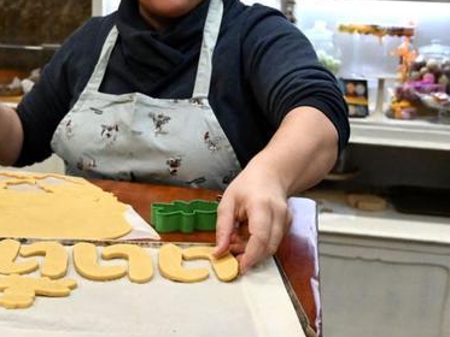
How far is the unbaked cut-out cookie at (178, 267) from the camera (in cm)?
96.6
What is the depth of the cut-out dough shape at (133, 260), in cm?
100.0
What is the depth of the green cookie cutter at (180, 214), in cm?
116.9
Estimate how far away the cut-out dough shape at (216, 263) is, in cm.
99.2
